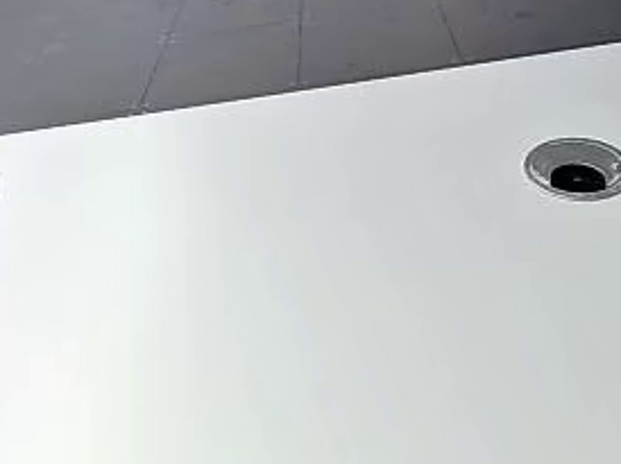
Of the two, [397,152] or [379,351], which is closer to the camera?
[379,351]

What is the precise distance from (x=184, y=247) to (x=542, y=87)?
0.290 meters

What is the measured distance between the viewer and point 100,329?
402mm

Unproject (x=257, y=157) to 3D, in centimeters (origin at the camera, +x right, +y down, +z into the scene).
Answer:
(-3.9, -5.6, 50.9)

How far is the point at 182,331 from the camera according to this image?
1.266 ft

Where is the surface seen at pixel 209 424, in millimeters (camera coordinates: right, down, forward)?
(-46, 88, 333)

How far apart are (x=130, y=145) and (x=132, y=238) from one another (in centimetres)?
12.6

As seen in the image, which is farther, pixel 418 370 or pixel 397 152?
pixel 397 152

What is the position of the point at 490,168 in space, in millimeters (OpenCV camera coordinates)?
(120, -42, 444)

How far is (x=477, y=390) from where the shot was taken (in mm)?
312

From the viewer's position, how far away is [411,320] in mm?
354

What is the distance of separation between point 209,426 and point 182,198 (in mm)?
198

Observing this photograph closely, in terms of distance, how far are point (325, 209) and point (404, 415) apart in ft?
0.551

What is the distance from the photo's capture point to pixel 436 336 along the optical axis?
13.45 inches

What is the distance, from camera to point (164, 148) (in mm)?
546

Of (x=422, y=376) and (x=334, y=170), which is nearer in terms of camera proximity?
(x=422, y=376)

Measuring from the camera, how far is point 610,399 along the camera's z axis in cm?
29.3

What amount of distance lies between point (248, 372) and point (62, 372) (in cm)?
10.3

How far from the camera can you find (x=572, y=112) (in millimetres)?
475

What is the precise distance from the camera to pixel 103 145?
570mm

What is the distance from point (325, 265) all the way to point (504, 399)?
0.446 ft
